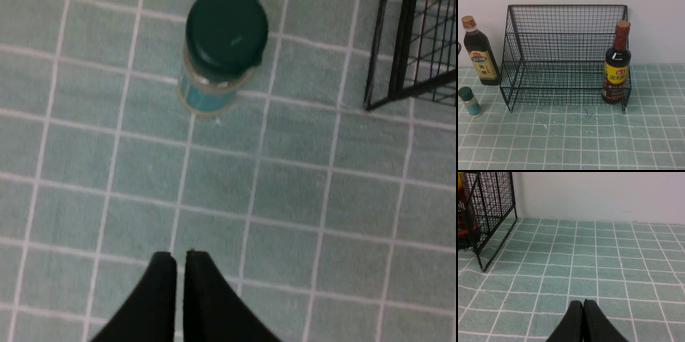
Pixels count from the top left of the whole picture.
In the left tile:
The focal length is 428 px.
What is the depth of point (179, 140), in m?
0.29
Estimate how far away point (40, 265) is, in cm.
28.4
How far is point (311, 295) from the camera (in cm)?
28.4
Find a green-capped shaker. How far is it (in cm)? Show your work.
Pixel: (220, 57)
Edge pixels: (183, 51), (261, 62)
Size in pixels = √((261 - 183)² + (62 - 51)²) = 79 px
Physical size ≈ 3.5 cm
Distance = focal length × physical size / size in pixels = 428 × 3.5 / 79 = 19.0 cm
